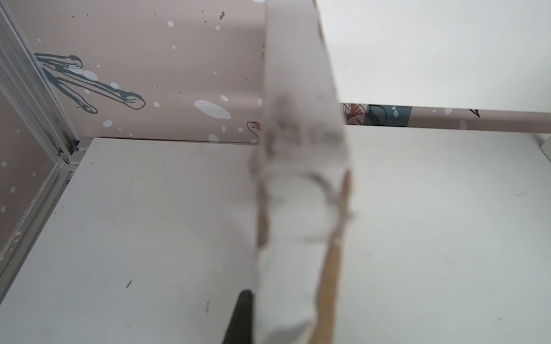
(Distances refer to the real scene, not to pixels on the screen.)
Between pixel [459, 90] and pixel [37, 27], the distance is 0.51 m.
Along the camera's viewing axis, pixel [37, 27] is 0.38 m out.
The photo places pixel [498, 304] at a depth of 0.13 m.
Out of pixel [415, 186] and pixel [115, 226], the one further from the camera is pixel [115, 226].
